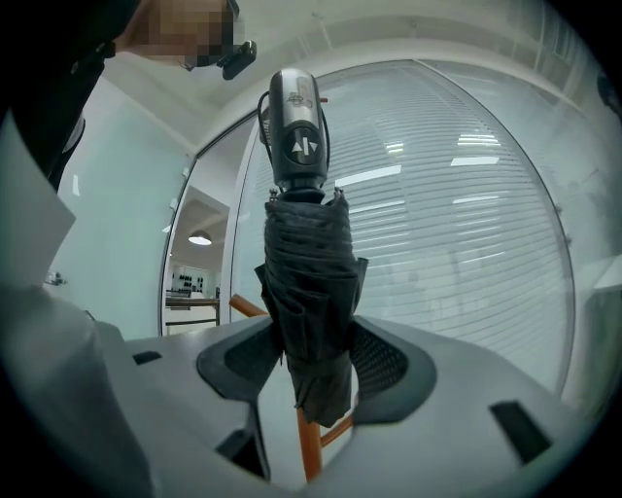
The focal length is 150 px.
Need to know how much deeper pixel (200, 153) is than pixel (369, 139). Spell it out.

seventy-seven centimetres

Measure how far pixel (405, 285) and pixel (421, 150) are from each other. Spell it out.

thirty-six centimetres

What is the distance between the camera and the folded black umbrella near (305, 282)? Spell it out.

eight centimetres

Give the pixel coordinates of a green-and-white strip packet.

not in frame

